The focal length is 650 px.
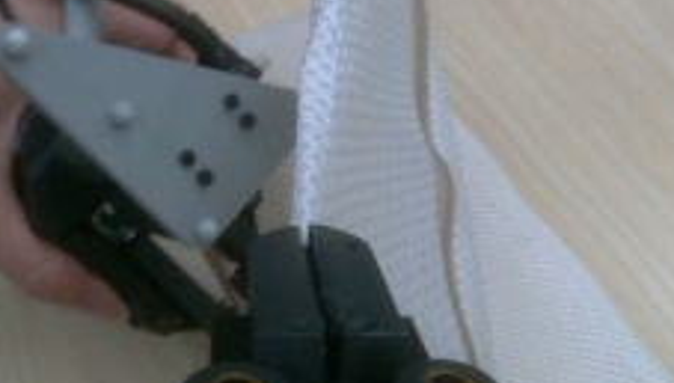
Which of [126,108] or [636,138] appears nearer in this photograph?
[126,108]

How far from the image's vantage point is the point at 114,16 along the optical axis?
0.662 feet

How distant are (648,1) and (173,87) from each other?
388mm

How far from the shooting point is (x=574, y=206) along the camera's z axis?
1.175 feet

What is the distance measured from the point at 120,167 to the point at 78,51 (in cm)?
3.0

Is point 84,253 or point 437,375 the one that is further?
point 84,253

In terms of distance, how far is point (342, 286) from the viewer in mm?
90

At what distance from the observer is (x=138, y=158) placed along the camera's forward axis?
16.1cm

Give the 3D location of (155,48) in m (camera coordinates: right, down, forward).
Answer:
(-0.060, -0.047, 0.211)

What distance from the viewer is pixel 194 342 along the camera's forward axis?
11.12 inches

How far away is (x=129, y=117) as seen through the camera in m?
0.158

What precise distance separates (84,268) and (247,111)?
0.267 ft

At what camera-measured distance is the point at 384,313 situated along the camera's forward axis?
0.084m

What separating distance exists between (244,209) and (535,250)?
0.617 feet

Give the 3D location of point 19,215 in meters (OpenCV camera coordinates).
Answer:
(-0.100, 0.007, 0.193)

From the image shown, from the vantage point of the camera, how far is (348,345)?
0.078 meters

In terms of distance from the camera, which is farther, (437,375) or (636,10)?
(636,10)
